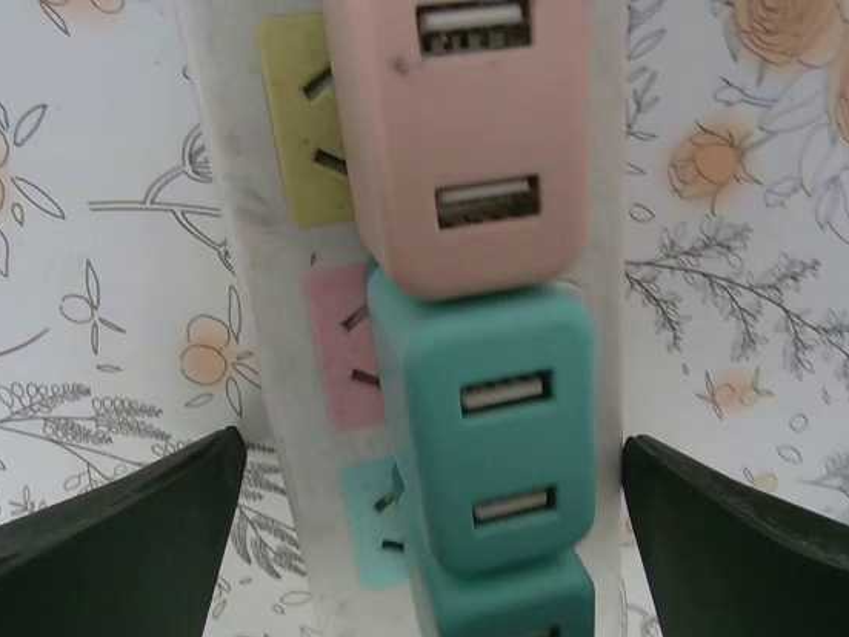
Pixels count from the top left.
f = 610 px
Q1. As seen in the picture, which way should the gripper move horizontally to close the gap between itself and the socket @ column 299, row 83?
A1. left

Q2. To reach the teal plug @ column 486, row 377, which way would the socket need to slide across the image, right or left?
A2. right

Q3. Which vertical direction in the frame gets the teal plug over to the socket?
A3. up

